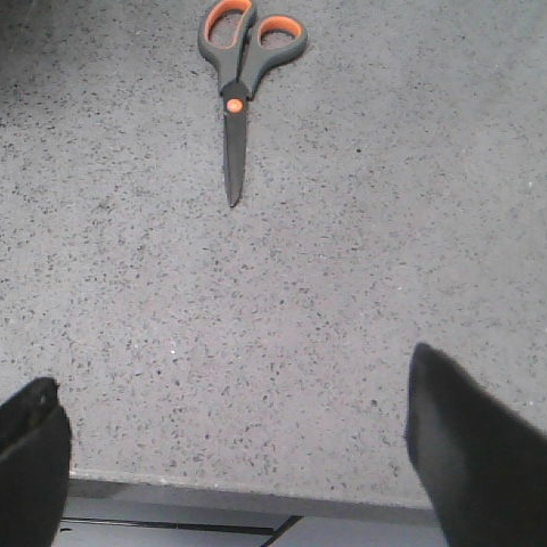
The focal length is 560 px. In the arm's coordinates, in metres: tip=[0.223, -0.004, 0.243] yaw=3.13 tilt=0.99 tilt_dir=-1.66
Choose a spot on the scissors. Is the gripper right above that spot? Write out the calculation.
Scissors: pixel (239, 80)
Spot straight below the gripper: (209, 541)
Gap right in the picture ≈ 0.017 m
Gap up in the picture ≈ 0.281 m
Picture right, in the arm's axes = (cos(yaw), sin(yaw)) = (cos(3.13), sin(3.13)) = (-1.000, 0.012)
Picture up, in the arm's axes = (-sin(yaw), cos(yaw)) = (-0.012, -1.000)
Move = gap right × picture right + gap up × picture up = 0.017 × (-1.000, 0.012) + 0.281 × (-0.012, -1.000) = (-0.020, -0.281) m
Target = tip + move = (0.223, -0.004) + (-0.020, -0.281) = (0.203, -0.285) m
Distance to move = √((-0.020)² + (-0.281)²) = 0.282 m
Lined up (within 0.02 m)? 0.282 ≥ 0.02, so no
